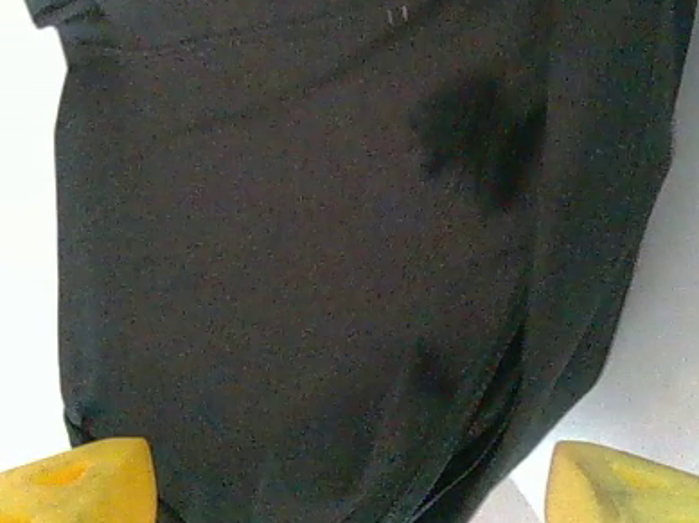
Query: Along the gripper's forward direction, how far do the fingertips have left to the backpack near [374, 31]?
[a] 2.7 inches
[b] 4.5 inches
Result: b
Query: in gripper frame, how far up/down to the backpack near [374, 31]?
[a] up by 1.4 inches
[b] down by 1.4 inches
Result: a
